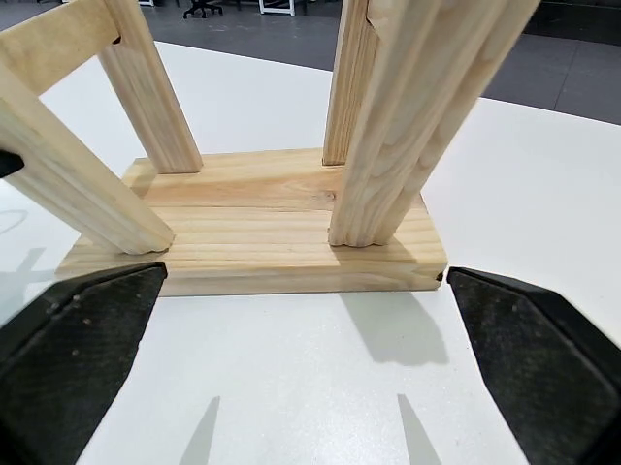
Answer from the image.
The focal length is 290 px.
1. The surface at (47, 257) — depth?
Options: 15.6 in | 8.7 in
8.7 in
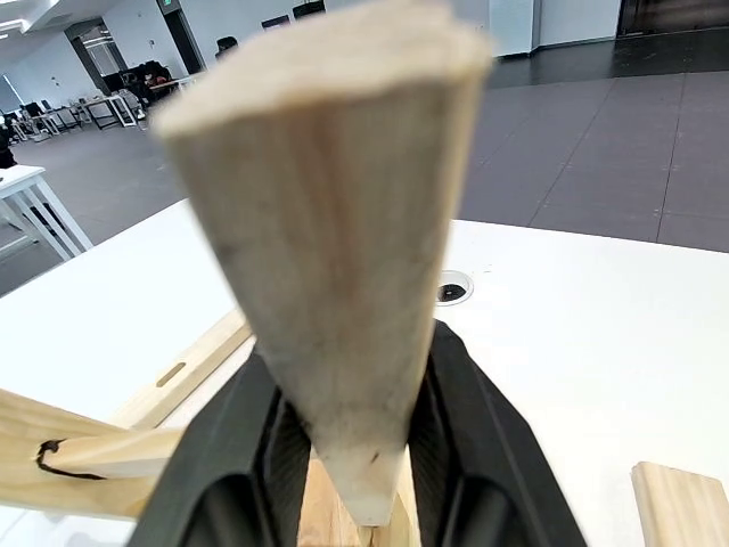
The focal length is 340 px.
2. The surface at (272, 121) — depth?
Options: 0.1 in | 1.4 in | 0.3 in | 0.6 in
1.4 in
